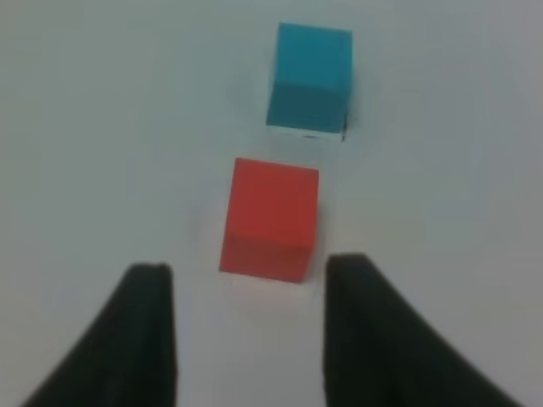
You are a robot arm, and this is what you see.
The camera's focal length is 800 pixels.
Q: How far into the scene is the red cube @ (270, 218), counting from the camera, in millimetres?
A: 346 millimeters
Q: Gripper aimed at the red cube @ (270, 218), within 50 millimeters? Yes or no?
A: No
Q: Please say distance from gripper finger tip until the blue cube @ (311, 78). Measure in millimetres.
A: 288 millimeters
